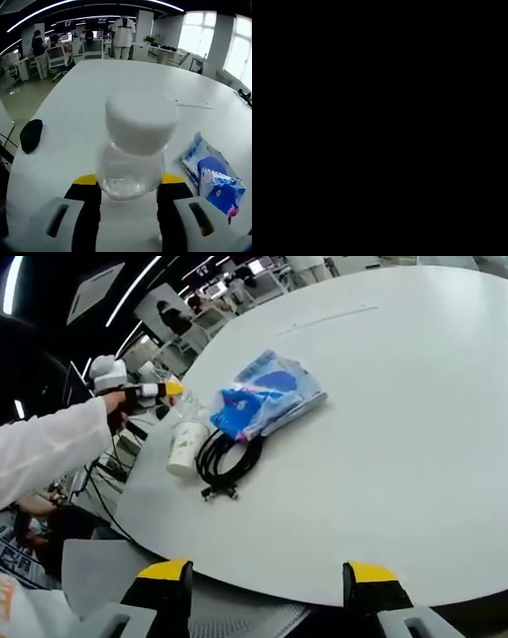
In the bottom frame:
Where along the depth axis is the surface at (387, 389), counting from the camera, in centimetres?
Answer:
around 22.4 cm
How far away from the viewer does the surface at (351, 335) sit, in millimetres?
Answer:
around 336 mm
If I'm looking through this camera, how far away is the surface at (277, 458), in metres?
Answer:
around 0.263 m
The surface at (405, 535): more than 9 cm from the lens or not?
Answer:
yes
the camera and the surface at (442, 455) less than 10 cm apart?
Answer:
no
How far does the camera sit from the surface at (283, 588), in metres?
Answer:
around 0.163 m
